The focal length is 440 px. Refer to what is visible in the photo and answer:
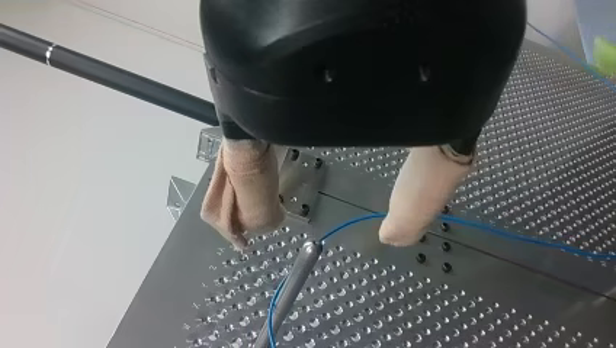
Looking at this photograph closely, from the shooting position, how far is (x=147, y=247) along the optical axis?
1.179 meters

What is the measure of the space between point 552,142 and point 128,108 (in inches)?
50.49

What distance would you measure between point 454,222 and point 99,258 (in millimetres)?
923

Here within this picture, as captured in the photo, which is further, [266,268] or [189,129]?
[189,129]

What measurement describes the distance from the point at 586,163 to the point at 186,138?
116.0 cm

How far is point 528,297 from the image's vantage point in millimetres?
497

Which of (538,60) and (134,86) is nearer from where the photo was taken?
(134,86)

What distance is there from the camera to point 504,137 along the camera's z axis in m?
0.718

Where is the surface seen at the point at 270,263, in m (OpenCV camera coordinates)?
(-0.041, 0.073, 0.426)

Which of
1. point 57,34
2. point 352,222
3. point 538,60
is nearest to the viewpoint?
point 352,222

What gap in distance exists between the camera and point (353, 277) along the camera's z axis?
443 millimetres

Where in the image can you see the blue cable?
(509, 235)

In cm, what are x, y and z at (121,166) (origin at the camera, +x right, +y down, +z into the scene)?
(-57.5, -6.5, 132.8)

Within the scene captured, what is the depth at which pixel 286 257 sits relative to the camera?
1.453 feet

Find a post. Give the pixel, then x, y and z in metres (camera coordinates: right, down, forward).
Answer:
[291, 286], at (-0.014, 0.064, 0.285)

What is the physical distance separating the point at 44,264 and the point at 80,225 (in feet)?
0.446

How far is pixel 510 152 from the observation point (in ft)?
2.267

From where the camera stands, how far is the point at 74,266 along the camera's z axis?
3.556ft

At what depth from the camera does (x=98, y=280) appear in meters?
1.076
